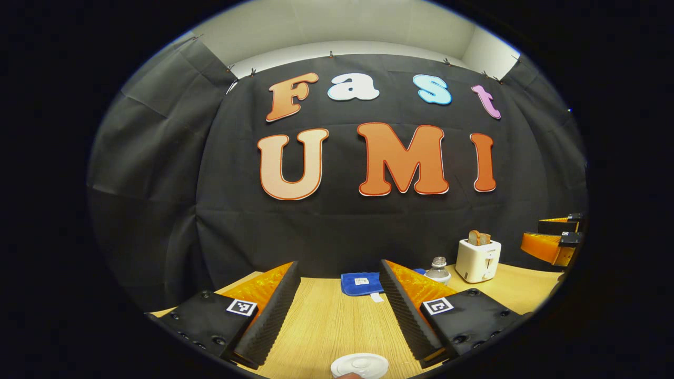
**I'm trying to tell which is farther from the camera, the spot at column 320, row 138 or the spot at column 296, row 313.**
That would be the spot at column 320, row 138.

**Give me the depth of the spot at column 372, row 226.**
I'd say 23.0 in.

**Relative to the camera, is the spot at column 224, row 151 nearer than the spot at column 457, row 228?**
No

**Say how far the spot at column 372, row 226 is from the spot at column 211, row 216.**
They're about 27.2 in apart.

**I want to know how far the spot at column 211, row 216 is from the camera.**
Around 23.5 in.

